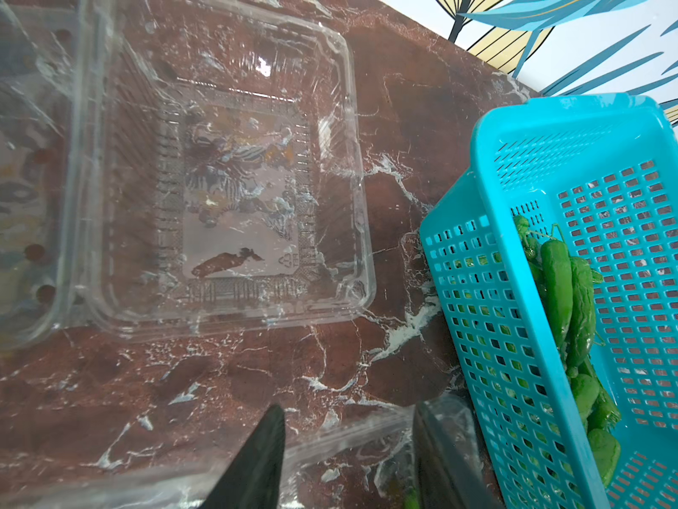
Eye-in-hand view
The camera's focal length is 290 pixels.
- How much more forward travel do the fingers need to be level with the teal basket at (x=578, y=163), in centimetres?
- I'd say 24.7 centimetres.
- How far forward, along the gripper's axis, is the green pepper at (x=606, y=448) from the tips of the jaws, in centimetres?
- About 8.4 centimetres.
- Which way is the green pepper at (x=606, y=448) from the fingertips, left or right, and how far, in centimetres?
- For the green pepper at (x=606, y=448): 22.3 centimetres right.
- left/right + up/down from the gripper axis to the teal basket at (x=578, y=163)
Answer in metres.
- The gripper should go 0.245 metres right and 0.031 metres up.
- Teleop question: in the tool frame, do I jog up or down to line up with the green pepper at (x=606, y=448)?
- It's down.
